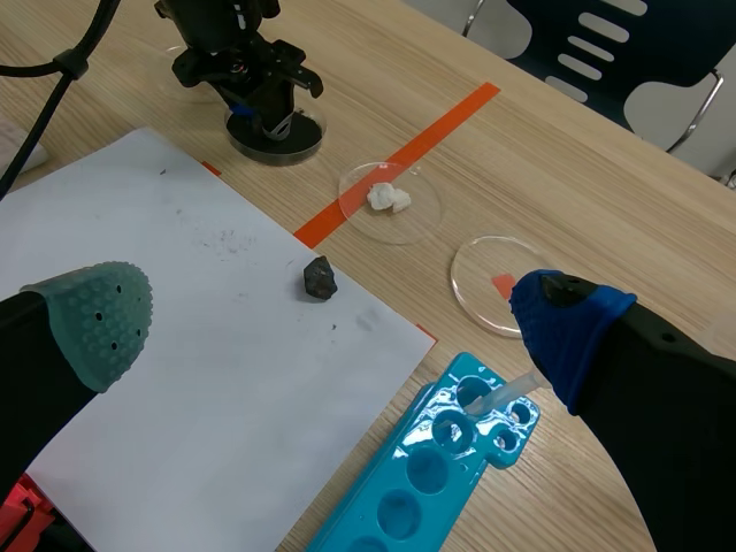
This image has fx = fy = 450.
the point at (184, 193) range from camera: 35 cm
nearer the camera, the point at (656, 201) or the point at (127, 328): the point at (127, 328)
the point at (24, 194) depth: 32 cm
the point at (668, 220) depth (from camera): 44 cm
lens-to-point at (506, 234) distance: 39 cm
